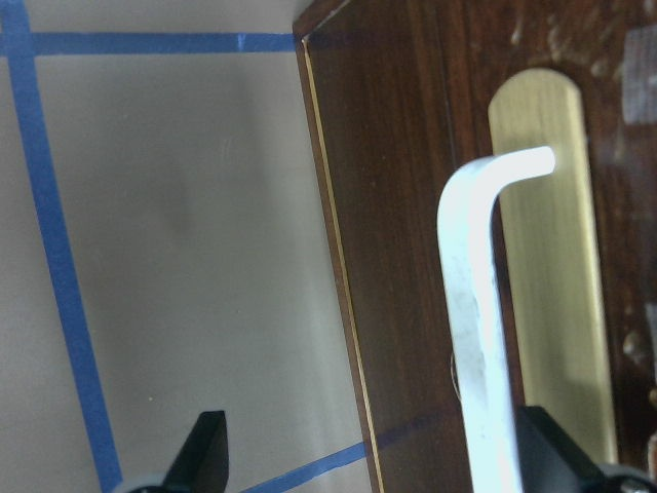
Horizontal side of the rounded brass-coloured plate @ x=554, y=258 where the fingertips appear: left
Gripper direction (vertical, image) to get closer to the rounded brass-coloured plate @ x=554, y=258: up.
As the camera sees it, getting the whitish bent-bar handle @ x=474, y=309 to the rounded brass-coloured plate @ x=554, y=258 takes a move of 25 mm to the right, 13 mm up and 10 mm forward.
